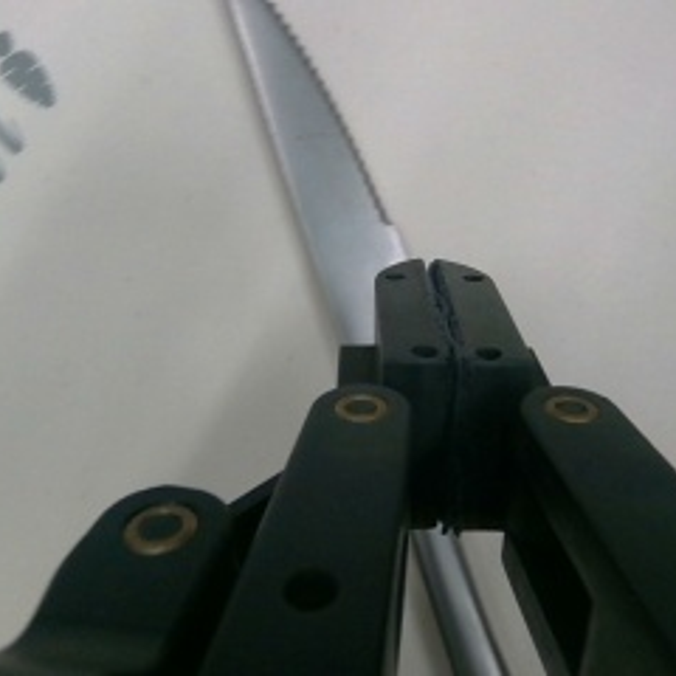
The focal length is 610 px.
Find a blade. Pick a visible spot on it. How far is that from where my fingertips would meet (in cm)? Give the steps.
Where the fingertips would meet: pixel (440, 349), depth ≈ 11.2 cm
Blade: pixel (353, 243), depth ≈ 14.3 cm
Forward = object depth − fingertip depth = 14.3 − 11.2 = 3.1 cm
Right of the fingertips ≈ -1.8 cm
Down from the fingertips ≈ -2.4 cm
Total distance = √(forward² + right² + down²) = √(3.1² + (-1.8)² + (-2.4)²) = 4.3 cm
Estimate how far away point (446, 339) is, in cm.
8.4
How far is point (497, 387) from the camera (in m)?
0.078
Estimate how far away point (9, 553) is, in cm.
12.6
